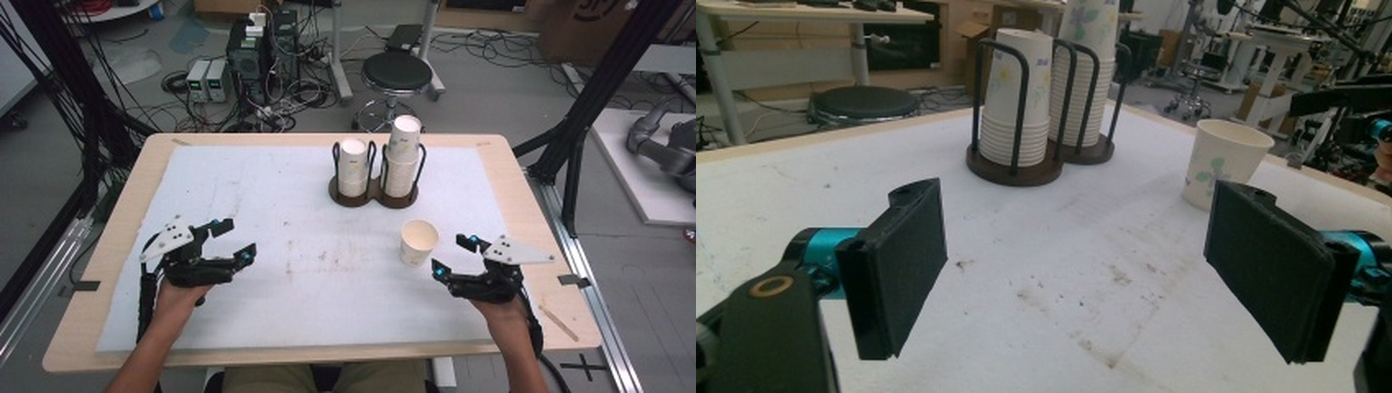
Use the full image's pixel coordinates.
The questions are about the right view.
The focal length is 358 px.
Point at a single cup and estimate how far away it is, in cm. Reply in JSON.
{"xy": [1227, 164], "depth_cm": 34.3}
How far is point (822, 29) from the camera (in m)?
1.830
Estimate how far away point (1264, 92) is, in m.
2.338
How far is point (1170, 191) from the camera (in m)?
0.400
